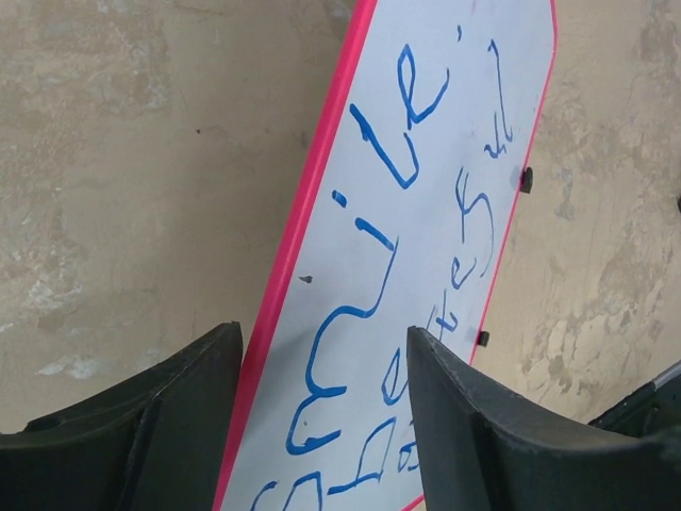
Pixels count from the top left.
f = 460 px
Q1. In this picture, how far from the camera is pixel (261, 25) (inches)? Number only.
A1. 13.0

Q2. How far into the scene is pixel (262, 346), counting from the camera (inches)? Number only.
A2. 5.9

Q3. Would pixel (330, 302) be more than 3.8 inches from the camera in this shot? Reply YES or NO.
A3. YES

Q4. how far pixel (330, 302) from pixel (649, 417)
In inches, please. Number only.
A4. 21.3

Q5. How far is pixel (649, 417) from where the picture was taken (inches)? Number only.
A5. 20.9

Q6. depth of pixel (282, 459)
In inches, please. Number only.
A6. 6.8

